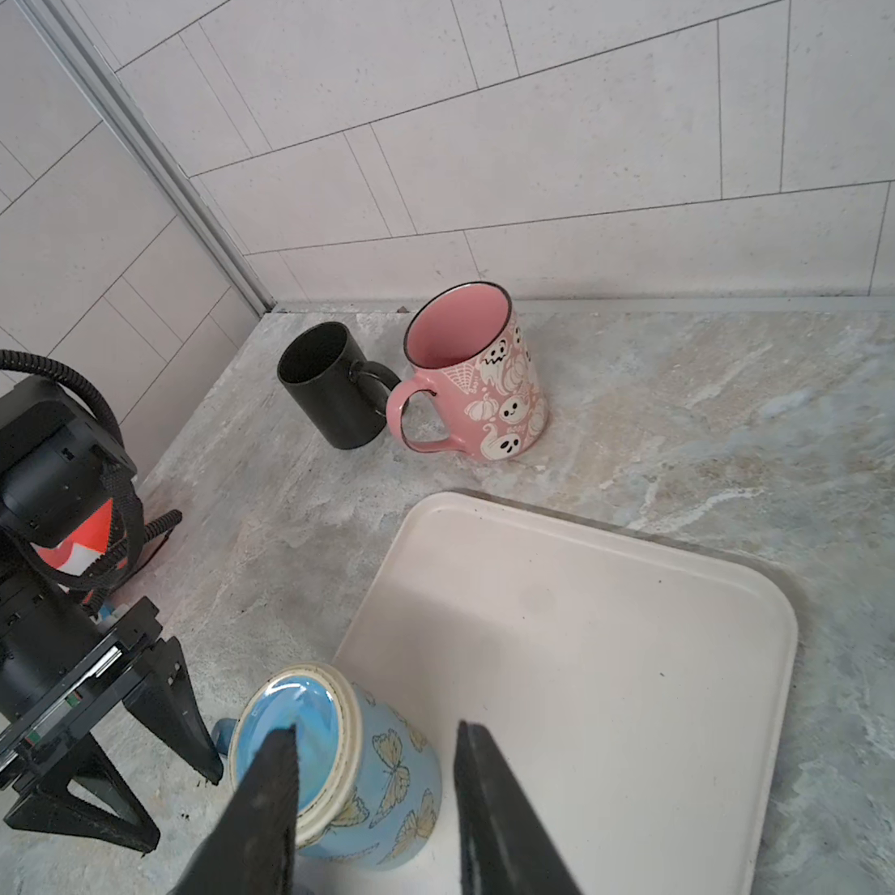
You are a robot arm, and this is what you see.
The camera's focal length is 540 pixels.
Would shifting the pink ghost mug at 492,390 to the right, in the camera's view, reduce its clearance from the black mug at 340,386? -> no
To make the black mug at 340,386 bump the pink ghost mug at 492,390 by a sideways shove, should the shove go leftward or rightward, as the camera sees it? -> rightward
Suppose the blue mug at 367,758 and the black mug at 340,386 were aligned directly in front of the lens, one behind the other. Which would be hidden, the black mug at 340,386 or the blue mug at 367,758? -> the black mug
